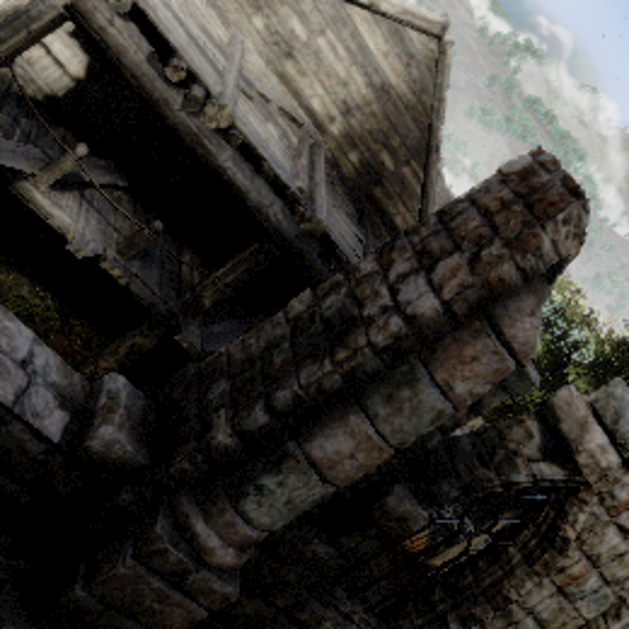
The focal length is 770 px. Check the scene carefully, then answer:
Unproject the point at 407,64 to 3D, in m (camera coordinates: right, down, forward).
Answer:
(1.76, -4.56, 13.80)

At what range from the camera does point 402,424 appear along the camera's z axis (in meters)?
6.23

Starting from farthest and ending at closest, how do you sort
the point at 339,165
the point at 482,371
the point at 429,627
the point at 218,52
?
the point at 339,165, the point at 218,52, the point at 429,627, the point at 482,371

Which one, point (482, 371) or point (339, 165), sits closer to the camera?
point (482, 371)

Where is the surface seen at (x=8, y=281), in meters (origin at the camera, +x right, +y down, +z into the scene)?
(-4.72, -0.56, 13.15)

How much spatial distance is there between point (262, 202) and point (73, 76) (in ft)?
11.7

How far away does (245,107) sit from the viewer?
12.1 metres

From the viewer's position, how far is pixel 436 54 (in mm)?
13747

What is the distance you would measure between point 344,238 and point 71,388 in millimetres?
7468

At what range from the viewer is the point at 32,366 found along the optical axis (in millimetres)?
6719

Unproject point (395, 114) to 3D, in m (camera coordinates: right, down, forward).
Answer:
(1.60, -3.77, 14.34)

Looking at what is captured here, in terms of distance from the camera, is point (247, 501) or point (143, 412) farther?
point (143, 412)

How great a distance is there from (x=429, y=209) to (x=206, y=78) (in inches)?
232

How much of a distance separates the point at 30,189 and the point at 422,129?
7.04 m

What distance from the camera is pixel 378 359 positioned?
6238 mm

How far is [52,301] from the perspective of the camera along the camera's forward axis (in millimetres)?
14279

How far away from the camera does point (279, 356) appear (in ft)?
22.4

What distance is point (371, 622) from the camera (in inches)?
351

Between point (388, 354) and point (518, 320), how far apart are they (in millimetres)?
1081

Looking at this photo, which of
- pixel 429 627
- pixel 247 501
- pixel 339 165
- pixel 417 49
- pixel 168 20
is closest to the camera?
pixel 247 501

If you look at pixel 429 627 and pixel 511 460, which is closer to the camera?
pixel 511 460

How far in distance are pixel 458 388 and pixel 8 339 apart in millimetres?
3617

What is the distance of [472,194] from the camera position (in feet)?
22.4
